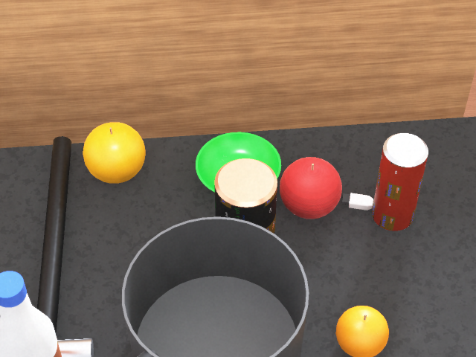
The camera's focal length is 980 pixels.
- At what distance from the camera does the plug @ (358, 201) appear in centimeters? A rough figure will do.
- around 126 cm
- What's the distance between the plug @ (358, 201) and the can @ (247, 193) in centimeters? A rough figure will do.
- around 18 cm
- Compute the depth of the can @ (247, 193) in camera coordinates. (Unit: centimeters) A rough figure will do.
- around 114 cm
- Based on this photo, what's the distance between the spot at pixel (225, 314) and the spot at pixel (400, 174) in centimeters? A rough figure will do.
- around 26 cm
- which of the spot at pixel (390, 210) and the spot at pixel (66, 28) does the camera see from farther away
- the spot at pixel (66, 28)
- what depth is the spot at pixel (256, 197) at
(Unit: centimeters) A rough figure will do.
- around 114 cm
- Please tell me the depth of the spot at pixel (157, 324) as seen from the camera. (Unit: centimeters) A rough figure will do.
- around 115 cm
